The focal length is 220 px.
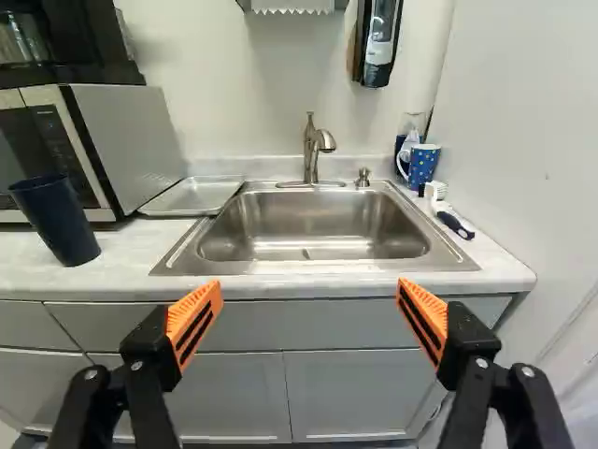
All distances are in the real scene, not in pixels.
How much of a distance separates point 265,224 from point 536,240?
2.232 feet

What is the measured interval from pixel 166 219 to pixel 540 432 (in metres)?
0.68

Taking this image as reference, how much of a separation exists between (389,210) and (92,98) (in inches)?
29.77

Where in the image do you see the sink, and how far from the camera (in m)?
[312,225], 0.784 m

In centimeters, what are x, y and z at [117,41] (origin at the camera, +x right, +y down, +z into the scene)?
(-46.3, -46.9, 51.8)

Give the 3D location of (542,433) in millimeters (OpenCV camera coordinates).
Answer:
(85, 72, 74)

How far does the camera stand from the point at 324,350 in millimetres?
449

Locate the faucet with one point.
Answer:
(312,150)

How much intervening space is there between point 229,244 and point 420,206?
1.753 ft

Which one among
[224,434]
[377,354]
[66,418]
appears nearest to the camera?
[66,418]

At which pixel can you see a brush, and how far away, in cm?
(448, 217), 51.9 cm

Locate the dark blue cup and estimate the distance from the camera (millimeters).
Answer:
(57, 219), 371 millimeters

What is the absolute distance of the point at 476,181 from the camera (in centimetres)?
52.2

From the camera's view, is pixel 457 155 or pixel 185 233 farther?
pixel 457 155

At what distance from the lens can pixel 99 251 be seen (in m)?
0.45

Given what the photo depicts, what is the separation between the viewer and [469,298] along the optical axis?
39.4 centimetres

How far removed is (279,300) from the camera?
390mm

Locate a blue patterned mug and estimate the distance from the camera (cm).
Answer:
(422, 165), 66.5 cm

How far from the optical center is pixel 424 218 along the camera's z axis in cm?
55.6

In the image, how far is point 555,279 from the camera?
0.34m

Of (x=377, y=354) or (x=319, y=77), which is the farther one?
(x=319, y=77)

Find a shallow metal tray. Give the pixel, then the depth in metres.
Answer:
(194, 196), 0.715 metres

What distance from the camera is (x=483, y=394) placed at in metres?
0.09
